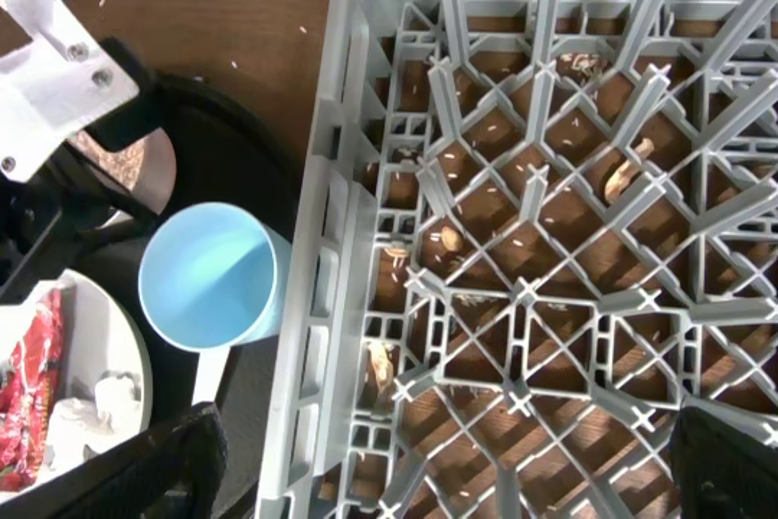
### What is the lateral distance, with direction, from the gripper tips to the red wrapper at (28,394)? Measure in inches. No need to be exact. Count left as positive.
+11

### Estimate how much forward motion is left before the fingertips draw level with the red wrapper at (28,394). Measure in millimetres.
174

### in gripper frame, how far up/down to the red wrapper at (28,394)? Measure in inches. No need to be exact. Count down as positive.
+6

